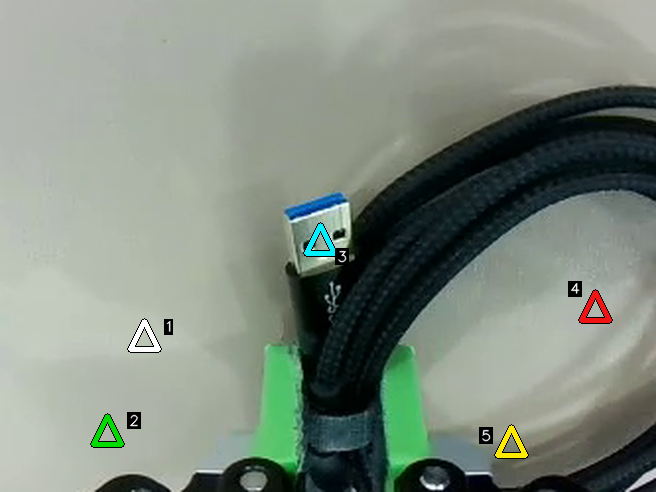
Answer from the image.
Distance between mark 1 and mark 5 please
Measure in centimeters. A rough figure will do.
Approximately 10 centimeters
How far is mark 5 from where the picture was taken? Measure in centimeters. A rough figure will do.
Approximately 18 centimeters
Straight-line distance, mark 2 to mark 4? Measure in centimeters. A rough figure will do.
Approximately 12 centimeters
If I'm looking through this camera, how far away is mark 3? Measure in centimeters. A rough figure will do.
Approximately 13 centimeters
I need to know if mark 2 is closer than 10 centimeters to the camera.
No
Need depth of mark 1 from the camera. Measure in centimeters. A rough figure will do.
Approximately 16 centimeters
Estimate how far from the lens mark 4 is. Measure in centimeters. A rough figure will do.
Approximately 16 centimeters
